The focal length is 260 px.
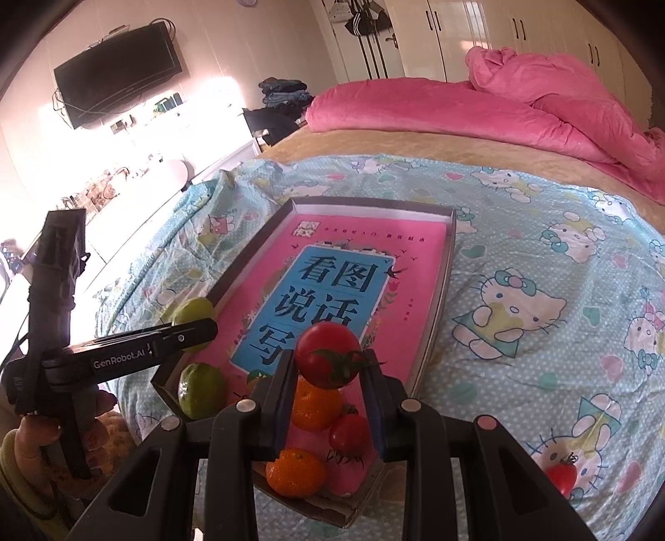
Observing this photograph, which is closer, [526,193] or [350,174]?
[526,193]

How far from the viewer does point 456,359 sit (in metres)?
0.181

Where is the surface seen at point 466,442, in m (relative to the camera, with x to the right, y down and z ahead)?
(0.043, 0.048, 0.062)

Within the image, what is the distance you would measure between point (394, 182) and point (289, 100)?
188.6 centimetres

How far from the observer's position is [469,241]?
258mm

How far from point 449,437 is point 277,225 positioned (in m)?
0.316

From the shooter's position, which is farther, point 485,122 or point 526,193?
point 485,122

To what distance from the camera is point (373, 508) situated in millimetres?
127

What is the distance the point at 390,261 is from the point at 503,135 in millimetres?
520

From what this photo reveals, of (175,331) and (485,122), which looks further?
(485,122)

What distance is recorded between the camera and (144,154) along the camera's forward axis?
2.878ft

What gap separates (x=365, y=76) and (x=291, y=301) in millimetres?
3349

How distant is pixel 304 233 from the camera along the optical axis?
0.326 m

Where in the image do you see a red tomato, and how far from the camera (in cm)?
(328,355), 10.2 cm

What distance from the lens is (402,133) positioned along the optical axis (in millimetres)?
537

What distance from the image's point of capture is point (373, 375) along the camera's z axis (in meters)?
0.095

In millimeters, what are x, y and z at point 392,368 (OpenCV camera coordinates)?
(48, 59, 186)

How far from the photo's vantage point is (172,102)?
2.955ft
